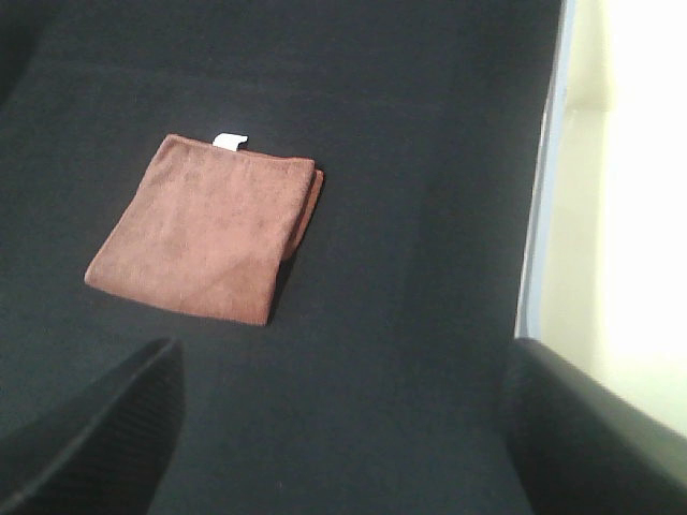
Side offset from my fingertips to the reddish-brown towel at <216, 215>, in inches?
The arm's lateral step to align the jaws with the reddish-brown towel at <216, 215> is 4 in left.
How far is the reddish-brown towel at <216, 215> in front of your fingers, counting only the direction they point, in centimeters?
Only counting the approach direction, the reddish-brown towel at <216, 215> is forward of the fingertip plane by 37 cm.
